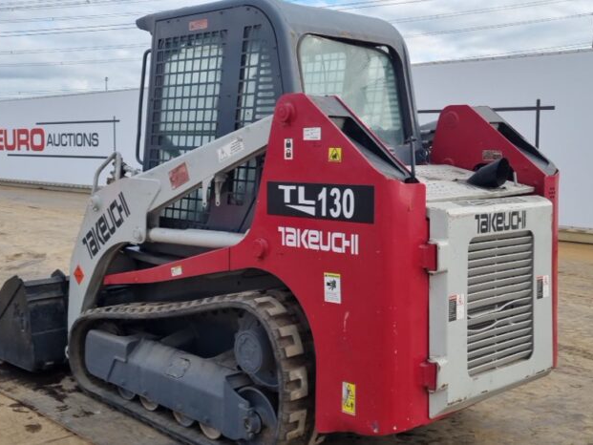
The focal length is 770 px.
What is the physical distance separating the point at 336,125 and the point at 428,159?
1.55 meters

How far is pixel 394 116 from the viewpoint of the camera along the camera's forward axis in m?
4.88

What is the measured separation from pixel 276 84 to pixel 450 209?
1287 millimetres

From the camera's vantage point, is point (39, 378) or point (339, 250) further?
point (39, 378)

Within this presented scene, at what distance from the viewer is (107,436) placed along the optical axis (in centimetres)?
442

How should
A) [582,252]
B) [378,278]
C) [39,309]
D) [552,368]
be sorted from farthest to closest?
[582,252] > [39,309] > [552,368] > [378,278]

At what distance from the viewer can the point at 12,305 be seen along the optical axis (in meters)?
5.41

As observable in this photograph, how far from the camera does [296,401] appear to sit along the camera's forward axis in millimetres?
3714

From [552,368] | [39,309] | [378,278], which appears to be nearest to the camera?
[378,278]

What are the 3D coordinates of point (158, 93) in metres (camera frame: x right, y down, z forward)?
(-0.90, -0.85, 4.98)

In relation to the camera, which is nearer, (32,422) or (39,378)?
(32,422)

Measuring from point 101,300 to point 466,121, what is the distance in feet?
8.79

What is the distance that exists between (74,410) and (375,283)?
2.50 meters

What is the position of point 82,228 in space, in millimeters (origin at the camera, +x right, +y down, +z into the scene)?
(-1449, 42, 5149)

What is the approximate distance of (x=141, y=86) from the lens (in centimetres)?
517

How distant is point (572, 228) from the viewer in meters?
12.7

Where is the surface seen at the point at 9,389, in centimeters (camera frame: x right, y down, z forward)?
(-199, 115, 525)

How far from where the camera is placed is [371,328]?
11.1 feet

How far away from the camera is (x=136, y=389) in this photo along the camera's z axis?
463 centimetres

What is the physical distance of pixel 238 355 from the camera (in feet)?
13.0

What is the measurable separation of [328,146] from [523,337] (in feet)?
4.85

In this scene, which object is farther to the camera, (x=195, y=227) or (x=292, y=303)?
(x=195, y=227)

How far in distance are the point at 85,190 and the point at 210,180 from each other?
61.4ft
